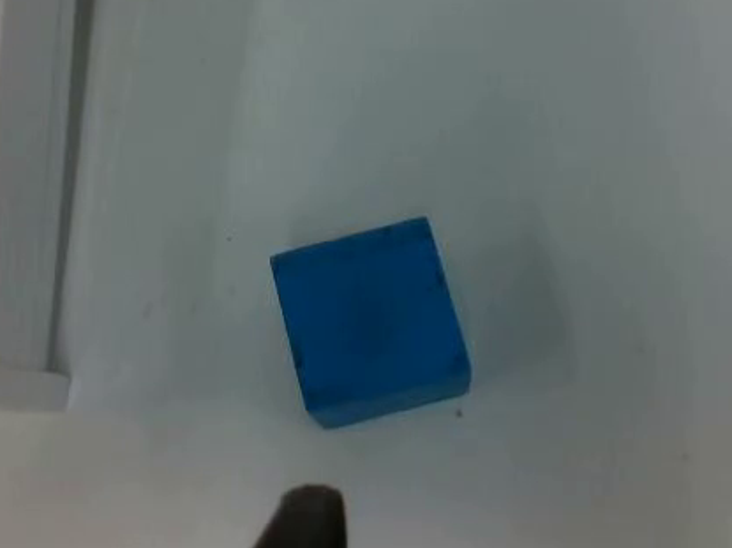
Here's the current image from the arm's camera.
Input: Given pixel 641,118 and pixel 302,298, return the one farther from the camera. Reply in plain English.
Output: Of the two, pixel 641,118 and pixel 302,298, the farther is pixel 641,118.
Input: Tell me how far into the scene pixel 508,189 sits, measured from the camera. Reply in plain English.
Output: Measured from the camera, pixel 508,189 is 14.5 in away.
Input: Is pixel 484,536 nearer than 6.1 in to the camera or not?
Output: No.
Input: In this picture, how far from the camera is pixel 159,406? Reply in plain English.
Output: The distance between the camera and pixel 159,406 comes out to 14.1 in.
